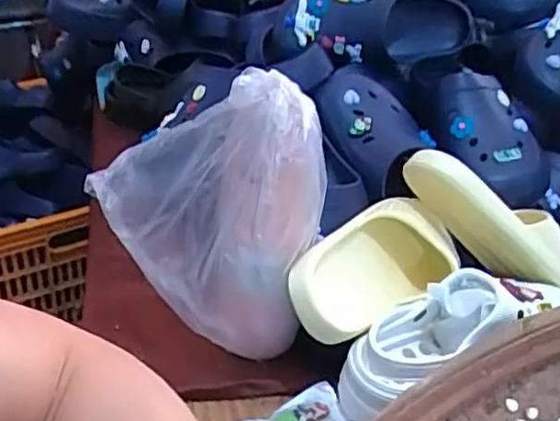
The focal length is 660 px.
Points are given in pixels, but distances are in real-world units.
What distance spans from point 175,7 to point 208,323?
61.6 cm

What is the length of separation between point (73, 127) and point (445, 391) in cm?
116.0

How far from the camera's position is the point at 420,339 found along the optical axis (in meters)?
0.600

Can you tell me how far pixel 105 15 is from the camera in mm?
1171

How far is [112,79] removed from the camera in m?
1.049

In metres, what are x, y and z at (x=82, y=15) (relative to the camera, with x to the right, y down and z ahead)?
(-0.367, -0.361, 1.219)

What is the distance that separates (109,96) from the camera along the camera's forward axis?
100.9cm

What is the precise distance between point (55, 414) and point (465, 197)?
0.480 metres

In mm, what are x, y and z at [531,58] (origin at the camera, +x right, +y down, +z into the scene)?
(354, -214, 945)

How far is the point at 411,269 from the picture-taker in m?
0.710

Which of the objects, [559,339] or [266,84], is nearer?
[266,84]

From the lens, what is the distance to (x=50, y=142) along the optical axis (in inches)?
58.55

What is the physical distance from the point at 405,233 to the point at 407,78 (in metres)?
0.342

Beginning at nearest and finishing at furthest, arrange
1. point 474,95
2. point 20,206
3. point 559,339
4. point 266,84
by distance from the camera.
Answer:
1. point 266,84
2. point 559,339
3. point 474,95
4. point 20,206

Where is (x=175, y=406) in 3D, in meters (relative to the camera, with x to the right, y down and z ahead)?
(-0.042, 0.080, 0.266)

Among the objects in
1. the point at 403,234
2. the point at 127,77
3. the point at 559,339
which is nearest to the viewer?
the point at 559,339

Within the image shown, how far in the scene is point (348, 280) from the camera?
1.846 ft

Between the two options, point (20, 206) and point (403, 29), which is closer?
point (403, 29)

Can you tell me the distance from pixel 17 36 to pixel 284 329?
1848 millimetres

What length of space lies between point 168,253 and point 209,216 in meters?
0.052

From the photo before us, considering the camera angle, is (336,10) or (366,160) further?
(336,10)

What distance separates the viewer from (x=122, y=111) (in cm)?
100.9

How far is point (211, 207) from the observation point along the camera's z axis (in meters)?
0.543
